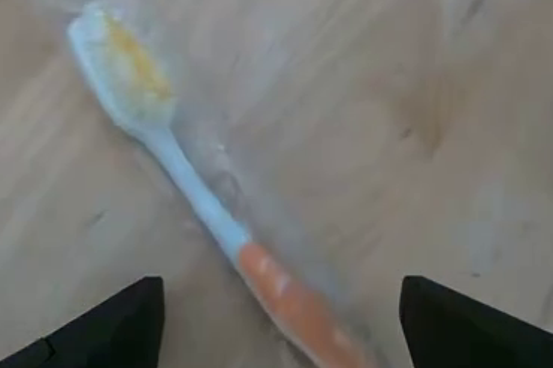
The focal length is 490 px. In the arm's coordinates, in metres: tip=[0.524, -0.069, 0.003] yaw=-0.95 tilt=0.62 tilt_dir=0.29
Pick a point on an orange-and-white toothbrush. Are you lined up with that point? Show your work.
Orange-and-white toothbrush: at (199, 204)
Spot straight below the gripper: (270, 294)
Error right in the picture ≈ -0.018 m
Error up in the picture ≈ 0.021 m
Picture right, in the arm's axes = (cos(yaw), sin(yaw)) = (cos(-0.95), sin(-0.95)) = (0.582, -0.813)
Picture up, in the arm's axes = (-sin(yaw), cos(yaw)) = (0.813, 0.582)
Move = error right × picture right + error up × picture up = -0.018 × (0.582, -0.813) + 0.021 × (0.813, 0.582) = (0.007, 0.027) m
Goal = tip + move = (0.524, -0.069) + (0.007, 0.027) = (0.531, -0.042) m
Distance to move = √(0.007² + 0.027²) = 0.028 m
Lined up (within 0.02 m)? 0.028 ≥ 0.02, so no
